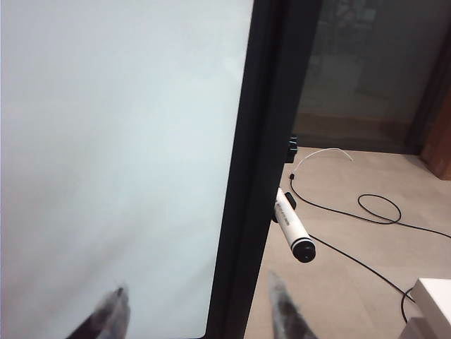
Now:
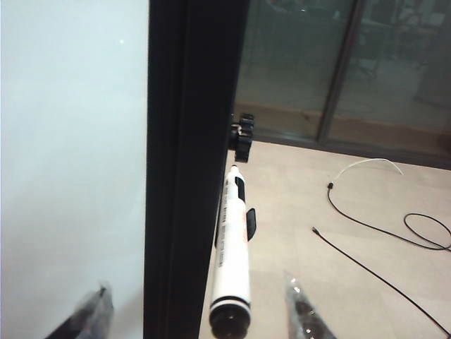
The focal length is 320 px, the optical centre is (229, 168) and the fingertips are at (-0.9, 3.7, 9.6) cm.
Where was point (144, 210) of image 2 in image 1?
[225, 199]
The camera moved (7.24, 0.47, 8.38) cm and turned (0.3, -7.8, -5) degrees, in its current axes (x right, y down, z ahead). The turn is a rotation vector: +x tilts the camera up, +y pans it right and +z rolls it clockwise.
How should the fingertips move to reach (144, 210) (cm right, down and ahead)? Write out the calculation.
In image 1: (225, 199)
Lens distortion: small
Corrected for the turn = (225, 199) rotated by (-0.3, 7.8, 5) degrees = (266, 202)
Shift in x = 266 - 144 = 122 px
Pixels from centre = 266 - 229 = 37 px
Depth = (focal length * move right - pixels from centre * move ahead) / shift = (320 * 7.24 - 37 * 8.38) / 122 = (2316.8 - 310.06) / 122 = 2006.74 / 122 = 16.4 cm
Right of the camera = (x - centre x) * depth / focal length = (144 - 229) * 16.4 / 320 = -4.4 cm
Down from the camera = (y - centre y) * depth / focal length = (210 - 168) * 16.4 / 320 = 2.2 cm
Offset = (right, down, depth) - fingertips = (-4.4, 2.2, 16.4) - (-0.9, 3.7, 9.6) = (-3.5, -1.5, 6.8) cm
Between the fingers? no
